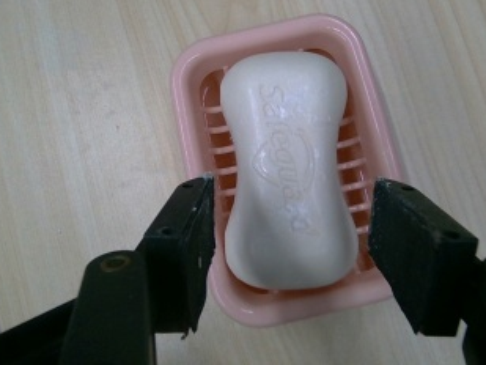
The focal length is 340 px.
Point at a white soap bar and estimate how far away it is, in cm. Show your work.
Position in the image: (290, 233)
Edges: (285, 52), (292, 288)
Size in the image = √((292 - 285)² + (288 - 52)²) = 236 px
Physical size ≈ 8.8 cm
Depth = focal length × physical size / size in the image = 340 × 8.8 / 236 = 12.7 cm
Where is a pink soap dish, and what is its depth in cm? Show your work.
Position in the image: (318, 33)
Edges: (265, 26), (322, 311)
Size in the image = √((322 - 265)² + (311 - 26)²) = 291 px
Physical size ≈ 11.9 cm
Depth = focal length × physical size / size in the image = 340 × 11.9 / 291 = 13.9 cm
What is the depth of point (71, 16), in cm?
18.5
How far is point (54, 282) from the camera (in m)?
0.170
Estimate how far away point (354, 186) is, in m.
0.152
